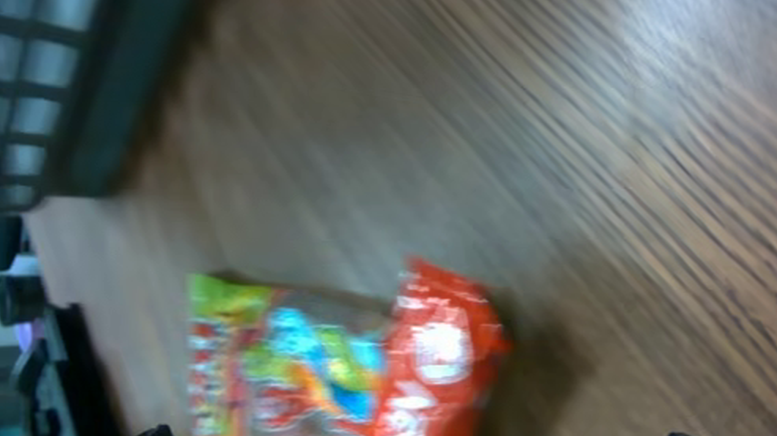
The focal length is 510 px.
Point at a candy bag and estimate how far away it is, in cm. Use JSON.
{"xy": [445, 343], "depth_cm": 12.5}
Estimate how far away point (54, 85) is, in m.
0.258
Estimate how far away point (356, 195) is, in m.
0.192
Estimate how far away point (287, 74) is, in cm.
21.4
